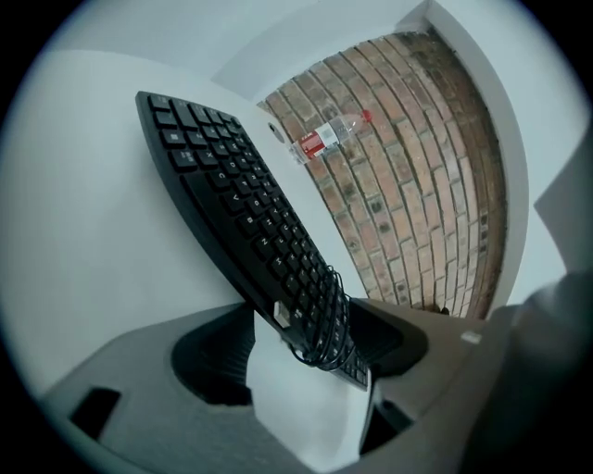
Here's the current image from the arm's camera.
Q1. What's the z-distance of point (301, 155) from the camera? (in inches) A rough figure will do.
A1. approximately 13 inches

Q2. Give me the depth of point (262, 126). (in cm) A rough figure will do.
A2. approximately 27 centimeters

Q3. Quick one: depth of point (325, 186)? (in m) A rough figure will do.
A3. approximately 0.44 meters

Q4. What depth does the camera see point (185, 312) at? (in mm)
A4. approximately 75 millimeters

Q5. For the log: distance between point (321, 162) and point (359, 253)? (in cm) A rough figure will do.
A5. approximately 35 centimeters

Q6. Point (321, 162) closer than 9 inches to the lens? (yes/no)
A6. no

